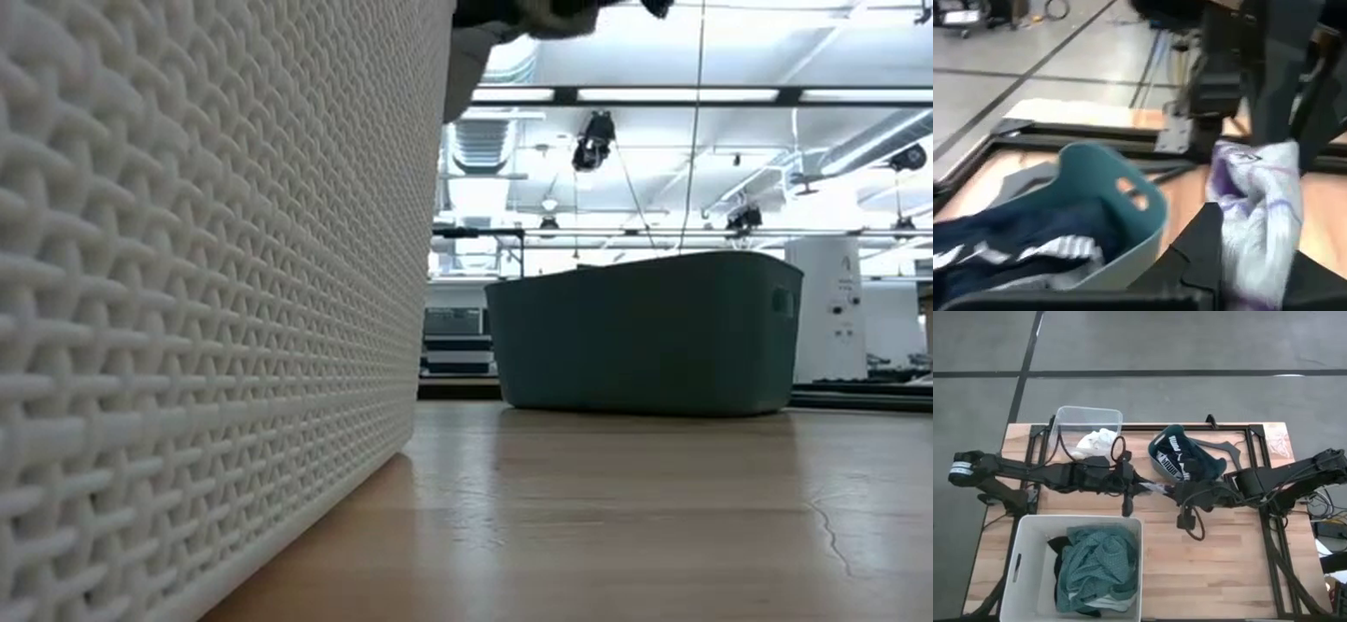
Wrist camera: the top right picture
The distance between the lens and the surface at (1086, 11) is 453 cm.
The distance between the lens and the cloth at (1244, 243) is 8 cm.
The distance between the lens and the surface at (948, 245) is 32 cm.
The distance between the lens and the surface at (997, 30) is 409 cm.
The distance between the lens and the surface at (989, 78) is 305 cm.
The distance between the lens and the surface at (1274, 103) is 13 cm.
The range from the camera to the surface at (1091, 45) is 365 cm.
